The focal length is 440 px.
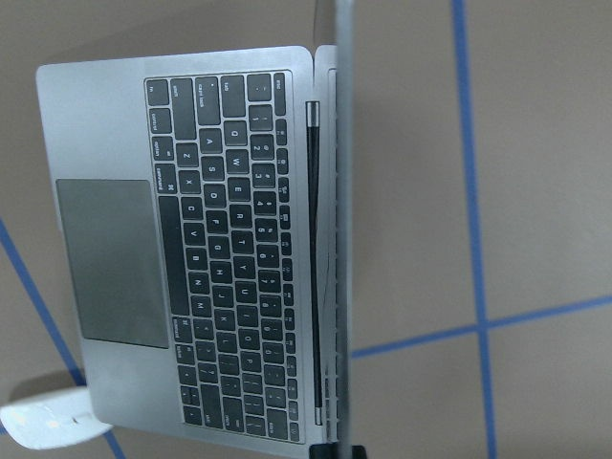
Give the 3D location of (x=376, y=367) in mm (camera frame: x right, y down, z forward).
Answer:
(71, 138, 450)

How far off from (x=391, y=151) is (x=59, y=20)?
272mm

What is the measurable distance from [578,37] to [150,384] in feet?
1.449

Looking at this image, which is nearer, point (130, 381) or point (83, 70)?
point (83, 70)

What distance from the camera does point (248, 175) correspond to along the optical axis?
289 mm

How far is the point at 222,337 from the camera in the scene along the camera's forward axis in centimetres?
33.6

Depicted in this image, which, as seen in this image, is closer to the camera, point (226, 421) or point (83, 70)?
point (83, 70)

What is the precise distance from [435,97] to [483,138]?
54 mm

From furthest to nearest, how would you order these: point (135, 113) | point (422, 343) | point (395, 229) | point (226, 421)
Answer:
1. point (422, 343)
2. point (395, 229)
3. point (226, 421)
4. point (135, 113)

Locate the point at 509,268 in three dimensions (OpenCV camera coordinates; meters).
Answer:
(0.189, 0.034, 0.412)

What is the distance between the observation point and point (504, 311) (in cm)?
42.9

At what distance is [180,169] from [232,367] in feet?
0.508

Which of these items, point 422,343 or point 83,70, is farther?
point 422,343

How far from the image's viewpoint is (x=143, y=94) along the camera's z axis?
0.971ft

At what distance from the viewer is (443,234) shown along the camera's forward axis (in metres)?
0.398

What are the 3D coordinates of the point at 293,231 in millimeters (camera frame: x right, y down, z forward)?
(-9, 0, 293)

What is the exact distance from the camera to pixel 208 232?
1.017ft

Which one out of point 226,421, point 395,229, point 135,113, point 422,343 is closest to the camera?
point 135,113

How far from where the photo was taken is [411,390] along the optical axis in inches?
18.16

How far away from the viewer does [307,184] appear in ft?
0.920

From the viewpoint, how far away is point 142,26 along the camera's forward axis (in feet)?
1.079

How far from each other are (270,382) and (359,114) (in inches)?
8.70

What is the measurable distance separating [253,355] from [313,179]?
144 millimetres
